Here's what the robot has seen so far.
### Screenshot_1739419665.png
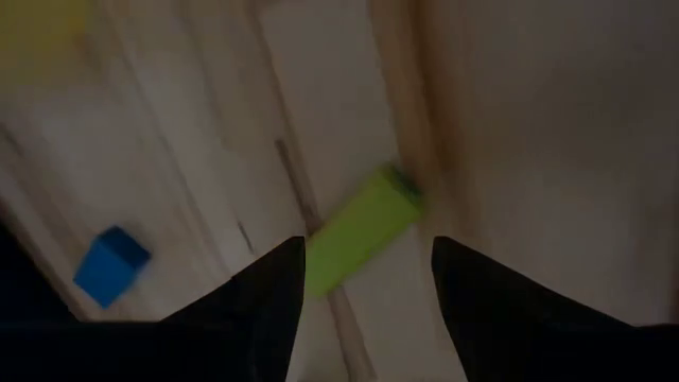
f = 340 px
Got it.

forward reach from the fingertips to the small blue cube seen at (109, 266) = 8.0 cm
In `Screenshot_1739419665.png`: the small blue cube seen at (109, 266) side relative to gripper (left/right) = Left
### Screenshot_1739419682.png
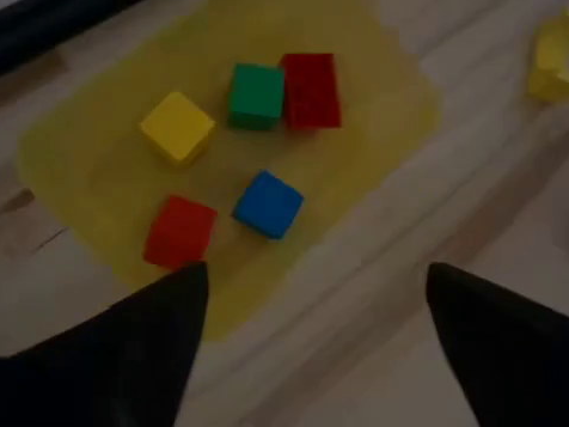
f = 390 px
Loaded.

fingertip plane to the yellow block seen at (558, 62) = 22.6 cm
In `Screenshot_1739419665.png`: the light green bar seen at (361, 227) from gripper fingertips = 3.1 cm
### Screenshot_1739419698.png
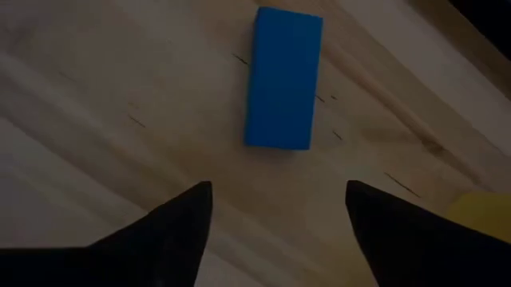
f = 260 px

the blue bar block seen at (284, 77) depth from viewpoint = 10.8 cm
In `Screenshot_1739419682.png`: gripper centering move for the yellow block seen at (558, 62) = Right: 20.1 cm / up: 6.5 cm
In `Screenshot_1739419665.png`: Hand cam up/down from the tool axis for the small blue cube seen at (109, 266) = Down
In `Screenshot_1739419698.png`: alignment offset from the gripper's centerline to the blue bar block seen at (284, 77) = Right: 0.1 cm / up: 4.5 cm
